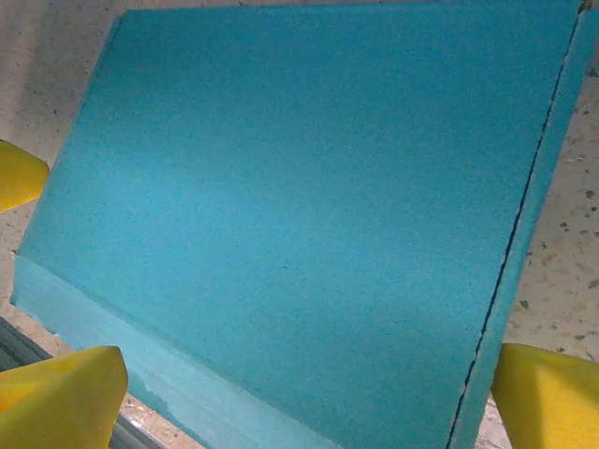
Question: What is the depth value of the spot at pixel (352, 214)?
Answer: 10.2 centimeters

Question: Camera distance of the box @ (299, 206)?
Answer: 10.9 centimeters

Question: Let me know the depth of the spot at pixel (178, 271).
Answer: 12.2 centimeters

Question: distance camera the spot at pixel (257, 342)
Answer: 10.3 centimeters

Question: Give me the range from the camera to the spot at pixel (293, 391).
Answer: 9.6 centimeters

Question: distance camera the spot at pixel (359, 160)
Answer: 10.5 centimeters

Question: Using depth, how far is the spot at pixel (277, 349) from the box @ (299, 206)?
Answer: 4.1 centimeters

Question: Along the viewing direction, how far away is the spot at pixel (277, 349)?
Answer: 10.1 centimeters

